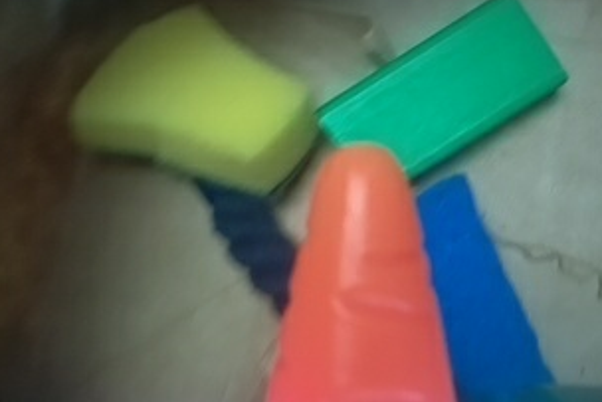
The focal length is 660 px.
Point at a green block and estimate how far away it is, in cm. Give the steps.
Position in the image: (490, 64)
Edges: (412, 50), (471, 144)
Size in the image = √((471 − 412)² + (144 − 50)²) = 111 px
Real size ≈ 3.0 cm
Depth = focal length × real size / size in the image = 660 × 3.0 / 111 = 17.8 cm
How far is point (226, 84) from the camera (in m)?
0.180
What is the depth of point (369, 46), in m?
0.185
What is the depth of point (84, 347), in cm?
19.9
